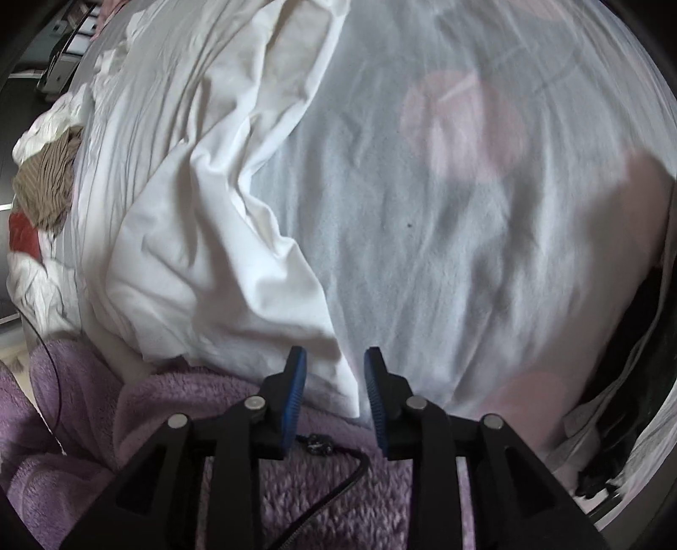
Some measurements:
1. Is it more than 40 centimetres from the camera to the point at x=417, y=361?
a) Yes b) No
b
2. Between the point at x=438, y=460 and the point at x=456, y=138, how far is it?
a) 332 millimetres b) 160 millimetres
b
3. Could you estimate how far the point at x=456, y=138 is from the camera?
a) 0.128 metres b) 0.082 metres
a
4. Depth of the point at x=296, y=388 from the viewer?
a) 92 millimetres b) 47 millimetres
a
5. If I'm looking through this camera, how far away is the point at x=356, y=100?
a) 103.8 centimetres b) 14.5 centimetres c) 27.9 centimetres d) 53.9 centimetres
b
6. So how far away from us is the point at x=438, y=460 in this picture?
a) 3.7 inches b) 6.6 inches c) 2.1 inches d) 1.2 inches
c
